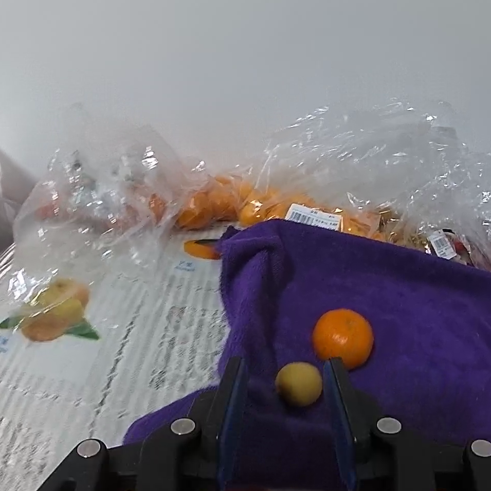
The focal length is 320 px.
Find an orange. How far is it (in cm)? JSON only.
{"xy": [342, 333], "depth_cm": 19.1}
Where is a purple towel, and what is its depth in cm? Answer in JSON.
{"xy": [454, 329], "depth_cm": 25.9}
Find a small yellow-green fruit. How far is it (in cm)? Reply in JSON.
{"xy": [296, 380], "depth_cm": 16.5}
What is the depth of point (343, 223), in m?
0.32
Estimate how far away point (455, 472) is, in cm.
6.3
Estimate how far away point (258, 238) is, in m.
0.24
